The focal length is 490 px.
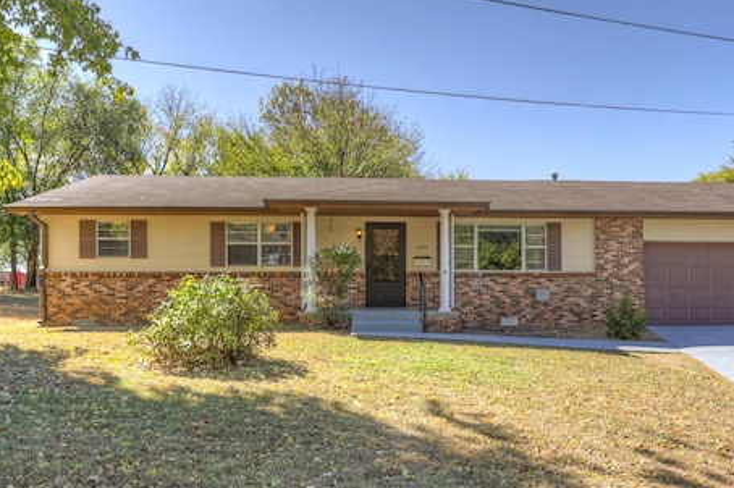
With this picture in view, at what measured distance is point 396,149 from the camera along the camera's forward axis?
24448 millimetres

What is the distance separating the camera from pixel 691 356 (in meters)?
8.19

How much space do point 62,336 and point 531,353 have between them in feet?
28.5

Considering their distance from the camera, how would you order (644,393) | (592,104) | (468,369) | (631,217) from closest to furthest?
(644,393)
(468,369)
(631,217)
(592,104)

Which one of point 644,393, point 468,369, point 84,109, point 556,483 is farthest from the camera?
point 84,109

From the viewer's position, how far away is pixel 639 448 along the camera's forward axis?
4.00m

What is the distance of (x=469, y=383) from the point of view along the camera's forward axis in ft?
19.9

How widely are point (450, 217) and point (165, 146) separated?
68.0 feet

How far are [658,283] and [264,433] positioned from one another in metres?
11.0

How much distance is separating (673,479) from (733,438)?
151cm

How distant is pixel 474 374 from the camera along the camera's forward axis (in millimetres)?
6573

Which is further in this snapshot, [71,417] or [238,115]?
[238,115]

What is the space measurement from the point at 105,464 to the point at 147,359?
3792mm

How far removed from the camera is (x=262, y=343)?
8089mm

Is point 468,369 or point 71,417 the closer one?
point 71,417

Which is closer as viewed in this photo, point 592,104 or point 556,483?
point 556,483

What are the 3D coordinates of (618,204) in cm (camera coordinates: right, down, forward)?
(653, -103, 1195)

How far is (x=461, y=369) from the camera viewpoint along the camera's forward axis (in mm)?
6842

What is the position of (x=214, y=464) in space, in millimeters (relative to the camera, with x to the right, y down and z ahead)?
(-1084, 1600, 3617)

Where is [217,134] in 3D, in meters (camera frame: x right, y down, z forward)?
(-7.87, -5.84, 27.69)

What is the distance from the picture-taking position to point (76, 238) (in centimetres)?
1281

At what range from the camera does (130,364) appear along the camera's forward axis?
7.00 m

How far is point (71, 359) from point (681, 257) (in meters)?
12.9
